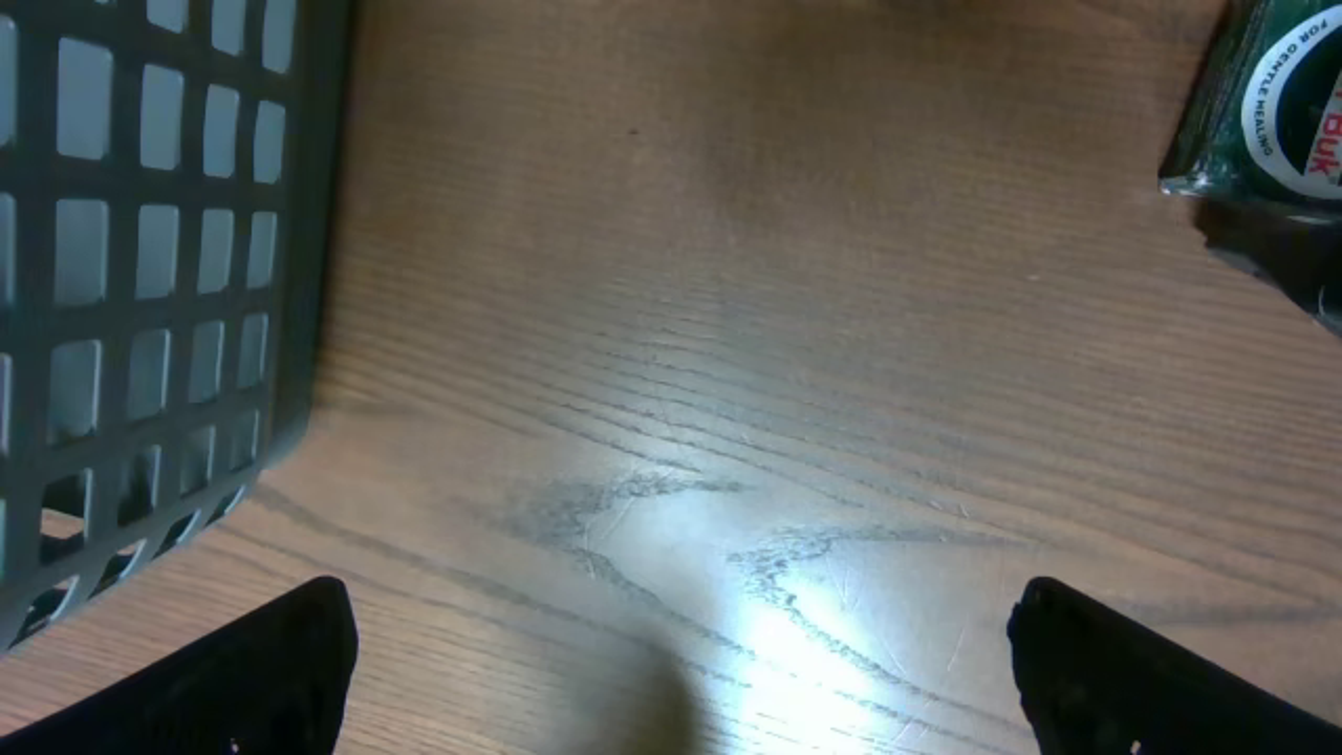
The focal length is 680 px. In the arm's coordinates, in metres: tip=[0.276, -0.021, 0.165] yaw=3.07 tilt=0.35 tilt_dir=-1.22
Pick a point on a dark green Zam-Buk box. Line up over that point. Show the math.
Dark green Zam-Buk box: at (1254, 154)
Spot straight below the gripper: (739, 401)
Error right in the picture ≈ 0.156 m
Error up in the picture ≈ 0.087 m
Picture right, in the arm's axes = (cos(yaw), sin(yaw)) = (cos(3.07), sin(3.07)) = (-0.997, 0.072)
Picture up, in the arm's axes = (-sin(yaw), cos(yaw)) = (-0.072, -0.997)
Move = error right × picture right + error up × picture up = 0.156 × (-0.997, 0.072) + 0.087 × (-0.072, -0.997) = (-0.162, -0.076) m
New position = tip + move = (0.276, -0.021) + (-0.162, -0.076) = (0.114, -0.097) m
Length of the move = √((-0.162)² + (-0.076)²) = 0.179 m
Lined up before moving (within 0.02 m)? 0.179 ≥ 0.02, so no
